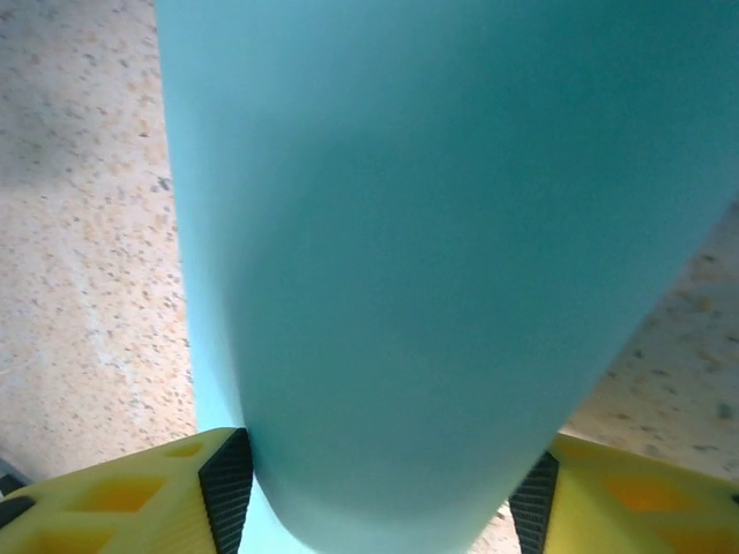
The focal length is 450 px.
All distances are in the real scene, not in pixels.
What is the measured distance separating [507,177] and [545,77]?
0.049 feet

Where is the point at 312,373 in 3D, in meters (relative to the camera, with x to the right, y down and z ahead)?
(-0.012, 0.018, 0.089)

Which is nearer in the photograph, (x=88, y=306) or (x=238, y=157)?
(x=238, y=157)

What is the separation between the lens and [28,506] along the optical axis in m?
0.060

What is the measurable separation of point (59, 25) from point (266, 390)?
14.2cm

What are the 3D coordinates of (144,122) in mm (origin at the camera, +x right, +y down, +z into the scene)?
(-70, -49, 139)

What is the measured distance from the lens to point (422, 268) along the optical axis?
0.077 m

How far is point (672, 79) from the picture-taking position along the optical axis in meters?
0.063

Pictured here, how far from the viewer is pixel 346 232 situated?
80 millimetres

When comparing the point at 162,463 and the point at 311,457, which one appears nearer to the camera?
the point at 162,463

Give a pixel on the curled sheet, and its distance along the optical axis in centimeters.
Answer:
[439,231], 7.5 centimeters

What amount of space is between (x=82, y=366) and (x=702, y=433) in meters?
0.263

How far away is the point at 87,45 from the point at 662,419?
18.6 centimetres

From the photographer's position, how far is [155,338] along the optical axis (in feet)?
0.601

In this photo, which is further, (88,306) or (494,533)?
(88,306)

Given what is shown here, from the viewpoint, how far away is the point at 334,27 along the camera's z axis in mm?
73

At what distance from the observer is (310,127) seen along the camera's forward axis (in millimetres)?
79

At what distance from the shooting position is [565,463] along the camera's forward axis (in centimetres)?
7.0
